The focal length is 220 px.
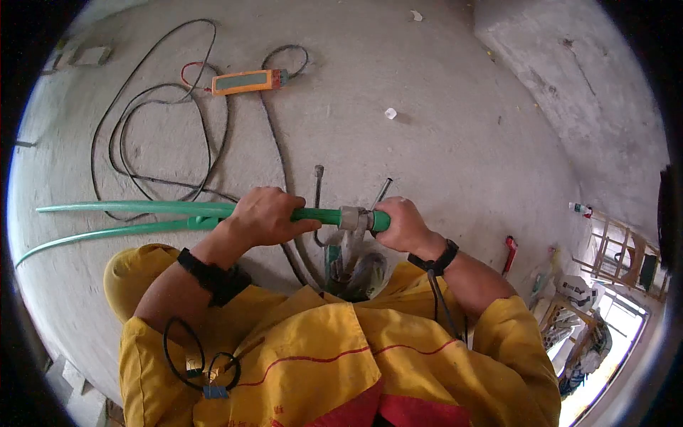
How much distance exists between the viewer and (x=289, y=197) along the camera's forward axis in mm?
322

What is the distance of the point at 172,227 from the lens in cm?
47.5

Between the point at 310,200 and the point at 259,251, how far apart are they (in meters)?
0.198

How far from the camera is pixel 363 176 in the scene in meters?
0.578

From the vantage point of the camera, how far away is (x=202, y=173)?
1.563ft

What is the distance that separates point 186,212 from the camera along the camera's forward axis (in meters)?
0.469

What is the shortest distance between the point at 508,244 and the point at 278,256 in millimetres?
937

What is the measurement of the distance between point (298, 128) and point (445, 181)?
477mm

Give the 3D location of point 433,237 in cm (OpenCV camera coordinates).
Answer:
(15.7, 2.8, 34.9)

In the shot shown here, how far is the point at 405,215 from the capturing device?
0.350 meters

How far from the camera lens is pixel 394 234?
1.145 feet

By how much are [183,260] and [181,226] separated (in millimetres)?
317

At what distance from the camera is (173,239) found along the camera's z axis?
48.7 centimetres

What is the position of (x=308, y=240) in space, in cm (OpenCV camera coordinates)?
(-8.6, 5.3, 58.2)

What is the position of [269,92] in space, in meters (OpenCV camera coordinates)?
(-0.186, -0.329, 0.473)

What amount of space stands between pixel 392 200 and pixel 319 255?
0.299 metres

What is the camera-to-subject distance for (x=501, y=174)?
689mm
